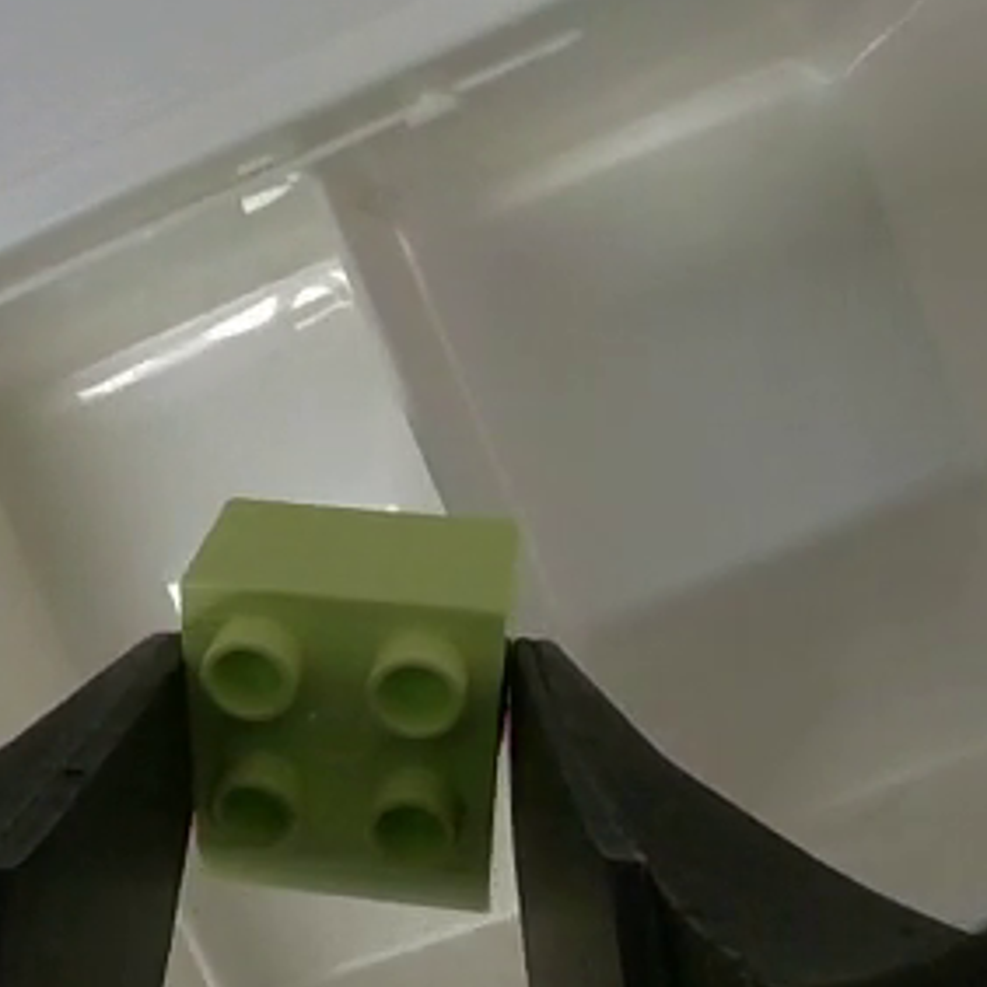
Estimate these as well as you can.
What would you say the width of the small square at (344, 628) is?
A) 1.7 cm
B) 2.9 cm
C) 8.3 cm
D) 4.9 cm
B
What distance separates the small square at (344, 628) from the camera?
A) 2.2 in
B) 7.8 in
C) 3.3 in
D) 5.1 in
D
